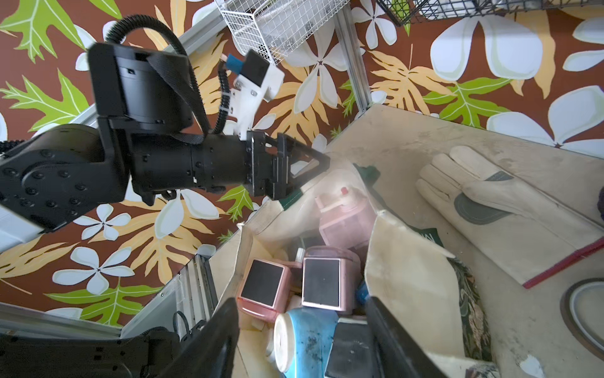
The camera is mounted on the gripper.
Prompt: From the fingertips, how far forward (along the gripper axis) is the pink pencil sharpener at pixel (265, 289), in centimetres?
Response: 12.2 centimeters

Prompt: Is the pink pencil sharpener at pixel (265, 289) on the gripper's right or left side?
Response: left

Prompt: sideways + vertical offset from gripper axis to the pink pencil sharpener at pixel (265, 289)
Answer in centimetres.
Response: 4.6 centimeters to the left / 13.7 centimeters down

